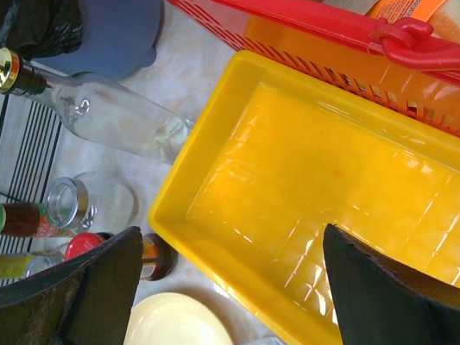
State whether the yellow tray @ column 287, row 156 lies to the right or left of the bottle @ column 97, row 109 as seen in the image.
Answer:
right
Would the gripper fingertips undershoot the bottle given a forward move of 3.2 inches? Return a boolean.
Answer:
true
